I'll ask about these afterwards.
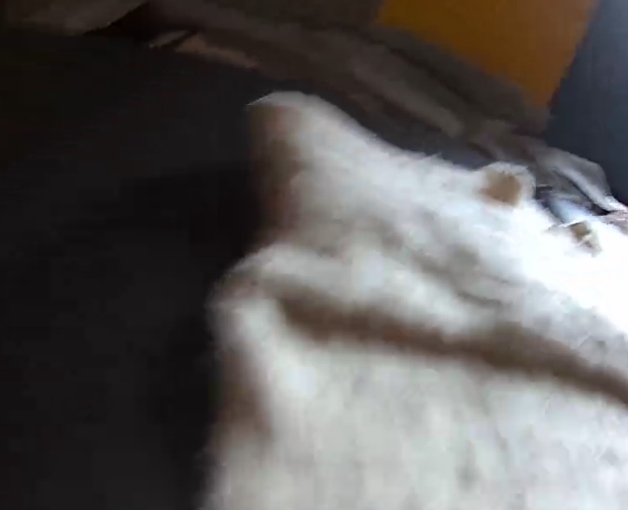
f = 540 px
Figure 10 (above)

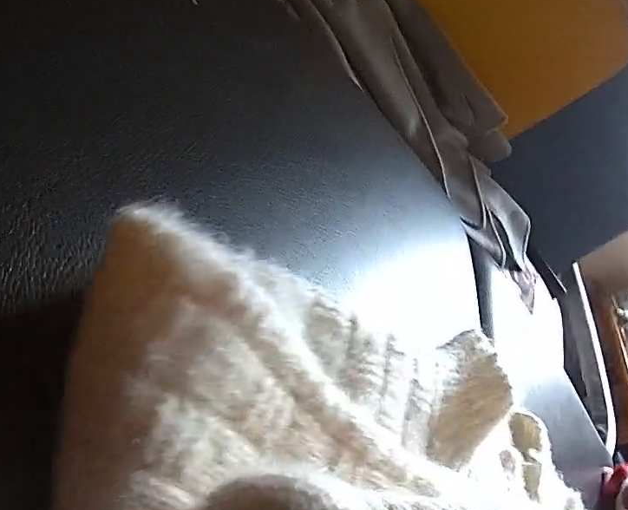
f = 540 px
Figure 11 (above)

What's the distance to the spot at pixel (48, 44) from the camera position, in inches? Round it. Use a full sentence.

The spot at pixel (48, 44) has a depth from the camera of 7 in.

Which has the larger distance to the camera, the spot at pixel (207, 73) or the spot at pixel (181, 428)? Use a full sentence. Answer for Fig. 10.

Seen from the camera, of the spot at pixel (207, 73) and the spot at pixel (181, 428) the further one is the spot at pixel (207, 73).

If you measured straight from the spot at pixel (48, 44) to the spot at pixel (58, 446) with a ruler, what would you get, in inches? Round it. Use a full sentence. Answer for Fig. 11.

Taking depth into account, the spot at pixel (48, 44) and the spot at pixel (58, 446) are 6 in apart.

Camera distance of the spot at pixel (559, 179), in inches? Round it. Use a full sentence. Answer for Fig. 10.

The camera's distance to the spot at pixel (559, 179) comes out to 32 in.

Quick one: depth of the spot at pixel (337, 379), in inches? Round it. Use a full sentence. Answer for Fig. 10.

From the look of it, the spot at pixel (337, 379) is 8 in from the camera.

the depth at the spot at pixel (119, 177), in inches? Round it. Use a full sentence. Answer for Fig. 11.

The camera is separated from the spot at pixel (119, 177) by 7 in.

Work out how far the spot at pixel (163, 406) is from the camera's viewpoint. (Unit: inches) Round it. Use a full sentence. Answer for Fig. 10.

Relative to the camera, the spot at pixel (163, 406) sits at a depth of 7 in.

